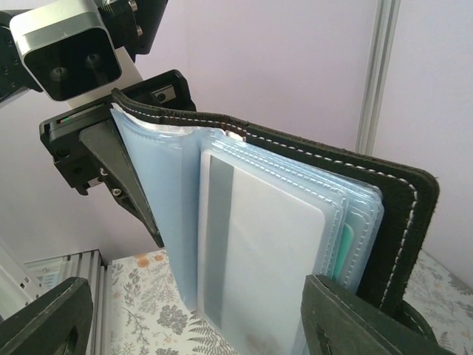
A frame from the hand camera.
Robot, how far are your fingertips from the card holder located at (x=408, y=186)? About 0.064 metres from the card holder located at (x=408, y=186).
